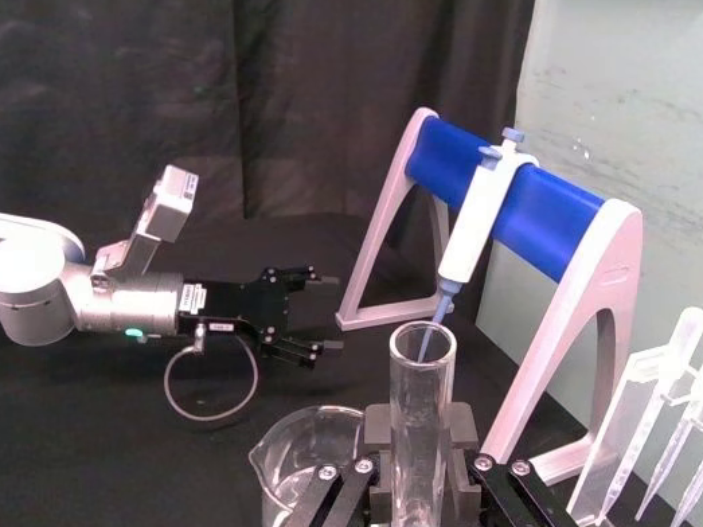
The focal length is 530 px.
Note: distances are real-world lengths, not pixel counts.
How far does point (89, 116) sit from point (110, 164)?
7.6cm

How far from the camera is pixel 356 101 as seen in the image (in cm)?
90.1

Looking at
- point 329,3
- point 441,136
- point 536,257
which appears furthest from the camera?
point 329,3

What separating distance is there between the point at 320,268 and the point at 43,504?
17.82 inches

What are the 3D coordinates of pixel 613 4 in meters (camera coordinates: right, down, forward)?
(0.387, -0.382, 0.748)

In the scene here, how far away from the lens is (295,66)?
84.0 cm

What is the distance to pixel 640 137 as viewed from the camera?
2.437 ft

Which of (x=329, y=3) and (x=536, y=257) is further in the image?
(x=329, y=3)

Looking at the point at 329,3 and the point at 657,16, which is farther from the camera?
the point at 329,3

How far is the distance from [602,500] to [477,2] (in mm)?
751

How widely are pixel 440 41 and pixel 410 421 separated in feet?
2.81

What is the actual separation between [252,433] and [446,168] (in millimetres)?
317

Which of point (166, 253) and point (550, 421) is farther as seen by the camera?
point (166, 253)

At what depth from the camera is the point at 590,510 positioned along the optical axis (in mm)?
426

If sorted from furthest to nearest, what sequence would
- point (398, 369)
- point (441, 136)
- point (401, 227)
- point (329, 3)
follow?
1. point (401, 227)
2. point (329, 3)
3. point (441, 136)
4. point (398, 369)

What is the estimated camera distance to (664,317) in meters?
0.74

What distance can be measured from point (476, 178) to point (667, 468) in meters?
0.25

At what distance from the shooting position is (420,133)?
0.57 meters

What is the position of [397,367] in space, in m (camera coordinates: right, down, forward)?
(0.012, 0.026, 0.134)

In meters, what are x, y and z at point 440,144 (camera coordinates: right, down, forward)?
(0.091, -0.122, 0.536)

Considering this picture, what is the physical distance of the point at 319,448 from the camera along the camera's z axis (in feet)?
1.29

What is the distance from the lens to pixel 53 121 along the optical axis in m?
0.75

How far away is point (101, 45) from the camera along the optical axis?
2.371 feet
